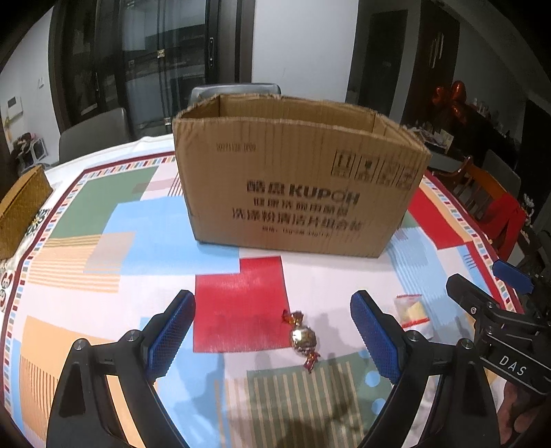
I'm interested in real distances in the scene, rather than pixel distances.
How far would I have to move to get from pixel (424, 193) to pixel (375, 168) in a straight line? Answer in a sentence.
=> Going straight from pixel (424, 193) to pixel (375, 168) covers 0.343m.
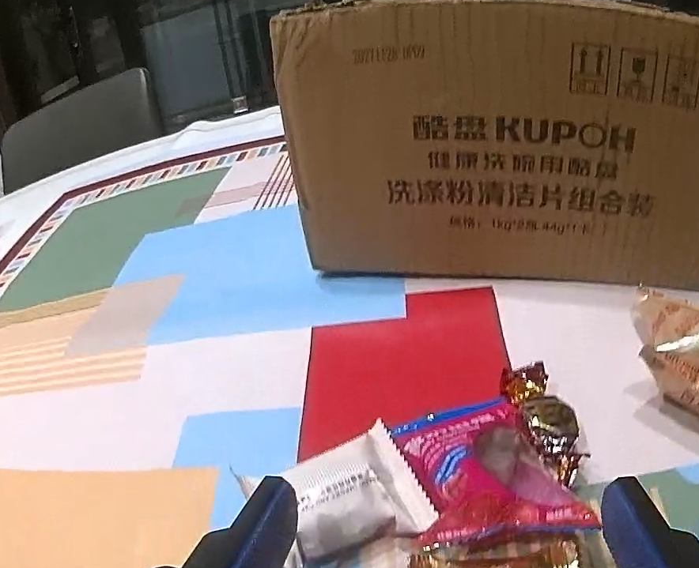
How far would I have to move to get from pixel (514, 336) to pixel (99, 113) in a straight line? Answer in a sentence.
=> Going straight from pixel (514, 336) to pixel (99, 113) covers 0.825m.
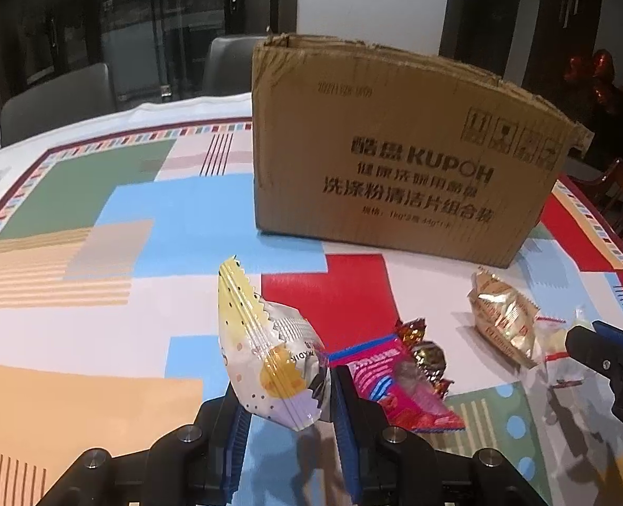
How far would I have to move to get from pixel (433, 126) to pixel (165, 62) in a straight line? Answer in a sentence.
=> Going straight from pixel (433, 126) to pixel (165, 62) covers 1.450m.
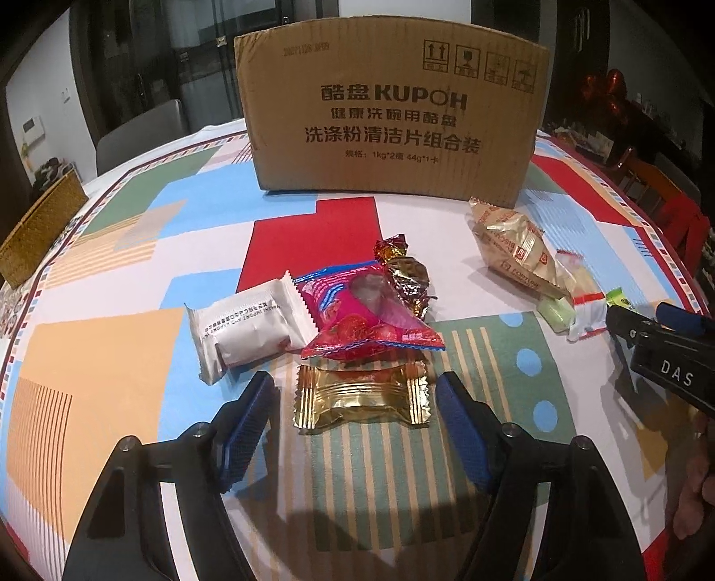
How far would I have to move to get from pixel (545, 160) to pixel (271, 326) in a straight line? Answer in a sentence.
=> Going straight from pixel (545, 160) to pixel (271, 326) covers 0.457m.
